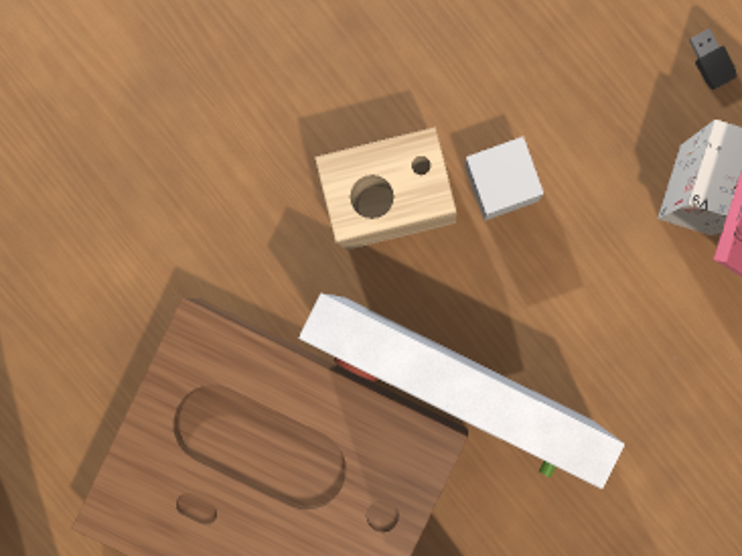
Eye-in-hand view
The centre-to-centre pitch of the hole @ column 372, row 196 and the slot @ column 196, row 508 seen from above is 7 in.
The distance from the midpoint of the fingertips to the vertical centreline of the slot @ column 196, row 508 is 6 in.
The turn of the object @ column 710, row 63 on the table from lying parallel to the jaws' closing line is 61°.
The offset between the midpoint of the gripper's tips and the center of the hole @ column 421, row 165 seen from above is 5 in.
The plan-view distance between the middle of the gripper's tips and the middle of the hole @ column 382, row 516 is 3 in.
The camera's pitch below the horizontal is 84°.
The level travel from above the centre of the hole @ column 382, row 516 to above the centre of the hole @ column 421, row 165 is 7 in.
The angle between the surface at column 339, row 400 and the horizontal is 0°.
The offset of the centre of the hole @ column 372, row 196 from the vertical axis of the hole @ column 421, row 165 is 1 in.
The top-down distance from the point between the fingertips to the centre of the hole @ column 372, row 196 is 4 in.
